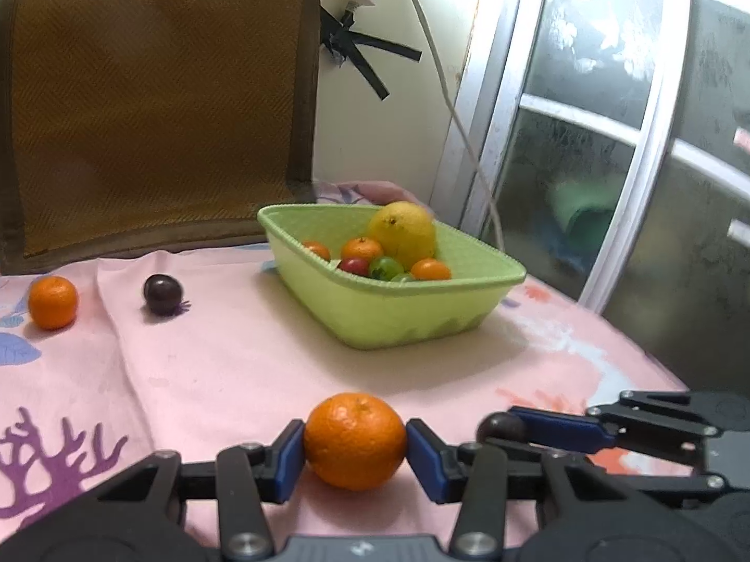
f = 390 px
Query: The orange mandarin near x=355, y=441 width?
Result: That'd be about 1.5 inches.
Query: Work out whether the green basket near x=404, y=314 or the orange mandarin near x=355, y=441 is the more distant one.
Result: I'd go with the green basket.
